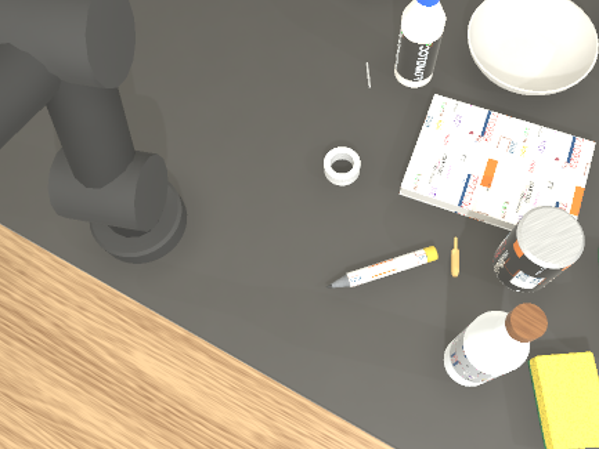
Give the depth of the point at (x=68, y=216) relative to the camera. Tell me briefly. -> Maybe 64.2 cm.
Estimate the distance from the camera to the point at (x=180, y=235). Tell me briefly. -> The camera is 73.5 cm from the point at (x=180, y=235).
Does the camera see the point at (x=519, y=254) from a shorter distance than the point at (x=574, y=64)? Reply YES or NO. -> YES
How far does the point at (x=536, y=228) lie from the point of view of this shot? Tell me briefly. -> That's 60.1 cm.
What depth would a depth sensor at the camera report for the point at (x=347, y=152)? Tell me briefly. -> About 75.4 cm.
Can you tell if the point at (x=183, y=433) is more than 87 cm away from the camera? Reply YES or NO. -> YES
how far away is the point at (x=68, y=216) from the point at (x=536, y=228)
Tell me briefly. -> Estimated: 51.8 cm.
